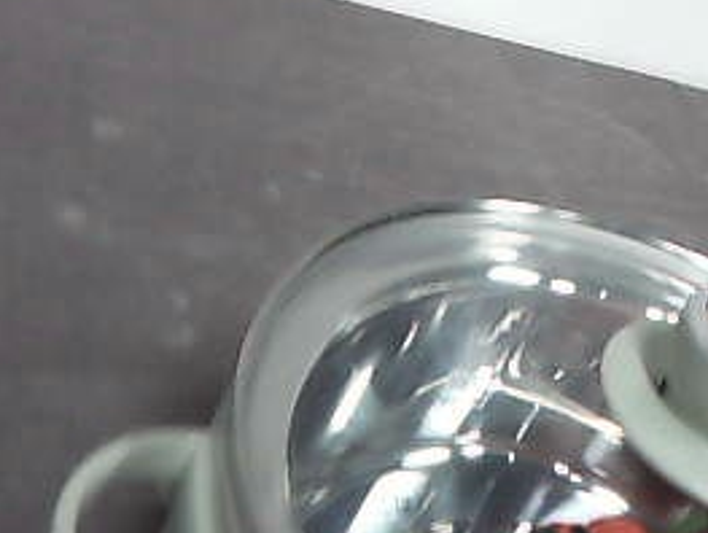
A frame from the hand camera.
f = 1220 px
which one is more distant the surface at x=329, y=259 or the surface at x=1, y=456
the surface at x=1, y=456

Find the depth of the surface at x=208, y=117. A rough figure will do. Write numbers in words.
sixty-five centimetres

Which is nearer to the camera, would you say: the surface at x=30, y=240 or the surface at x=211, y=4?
the surface at x=30, y=240

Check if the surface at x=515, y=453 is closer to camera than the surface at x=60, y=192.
yes

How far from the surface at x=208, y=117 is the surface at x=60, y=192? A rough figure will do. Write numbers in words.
eleven centimetres

